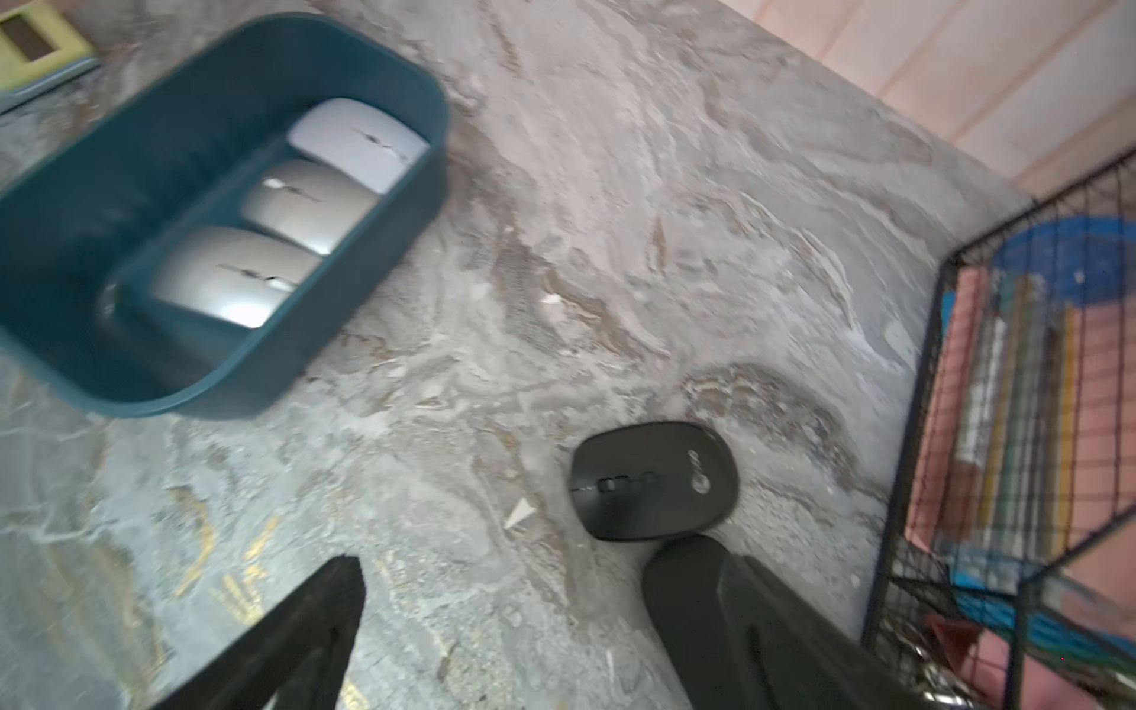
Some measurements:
Estimate the camera's range to the silver computer mouse seen at [305, 203]. Answer: ~10 in.
how long the black mouse seen at [652, 479] is? Answer: ~4 in.
Report the depth value at the black mouse seen at [652, 479]. Answer: ~8 in.
If you measured straight from the silver computer mouse seen at [305, 203] to the black mouse seen at [652, 479] with a ruler, what would you get? Answer: ~11 in.
